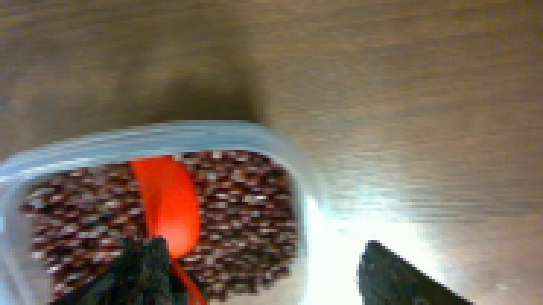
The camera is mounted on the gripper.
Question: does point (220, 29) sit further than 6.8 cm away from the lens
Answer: Yep

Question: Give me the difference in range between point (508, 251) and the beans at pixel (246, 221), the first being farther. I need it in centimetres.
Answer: 5.6 cm

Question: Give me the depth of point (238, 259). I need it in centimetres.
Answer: 16.0 cm

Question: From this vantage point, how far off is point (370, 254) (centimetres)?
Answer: 8.8 cm

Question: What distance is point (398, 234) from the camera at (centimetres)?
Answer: 20.6 cm

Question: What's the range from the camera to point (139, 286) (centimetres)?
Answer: 7.4 cm

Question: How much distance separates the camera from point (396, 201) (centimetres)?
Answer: 19.9 cm

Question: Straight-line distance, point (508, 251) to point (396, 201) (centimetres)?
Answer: 10.3 cm

